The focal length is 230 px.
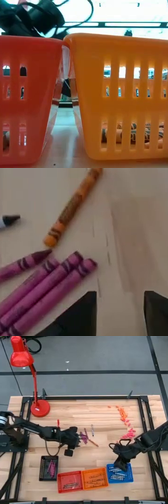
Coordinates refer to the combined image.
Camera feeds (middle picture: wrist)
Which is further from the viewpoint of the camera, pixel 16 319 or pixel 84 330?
pixel 16 319

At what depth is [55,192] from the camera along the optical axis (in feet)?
0.67

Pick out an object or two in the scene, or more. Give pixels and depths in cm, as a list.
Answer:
- orange crayon (72, 203): 18.7 cm

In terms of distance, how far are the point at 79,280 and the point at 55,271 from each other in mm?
18

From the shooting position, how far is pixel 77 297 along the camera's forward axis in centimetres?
16.0

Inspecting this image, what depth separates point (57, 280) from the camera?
163 millimetres

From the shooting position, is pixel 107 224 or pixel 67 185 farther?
pixel 67 185

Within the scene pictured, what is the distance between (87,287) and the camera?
161 mm

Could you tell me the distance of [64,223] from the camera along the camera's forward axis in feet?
0.59

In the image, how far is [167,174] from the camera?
0.19 m

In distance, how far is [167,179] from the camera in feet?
0.61

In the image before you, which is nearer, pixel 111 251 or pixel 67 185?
pixel 111 251

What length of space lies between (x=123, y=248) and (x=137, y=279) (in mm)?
26

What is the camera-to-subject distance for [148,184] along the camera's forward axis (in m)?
0.19

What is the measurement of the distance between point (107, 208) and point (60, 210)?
38 mm

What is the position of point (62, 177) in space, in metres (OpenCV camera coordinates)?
(-0.018, -0.066, 0.209)

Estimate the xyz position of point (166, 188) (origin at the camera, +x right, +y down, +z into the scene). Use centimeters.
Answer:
(6.6, -5.1, 18.1)
